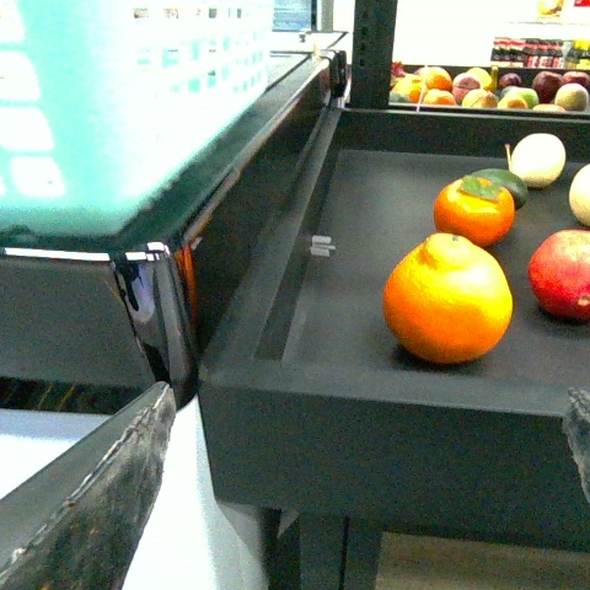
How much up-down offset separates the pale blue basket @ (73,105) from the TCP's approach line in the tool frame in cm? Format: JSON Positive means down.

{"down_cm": -4.5}

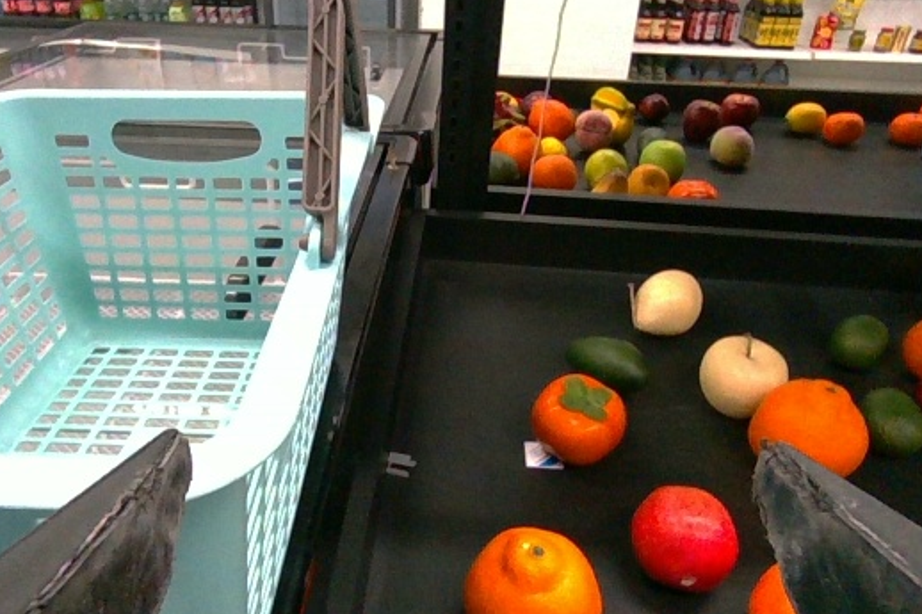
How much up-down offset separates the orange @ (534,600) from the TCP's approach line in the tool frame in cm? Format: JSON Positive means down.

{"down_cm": 32.8}

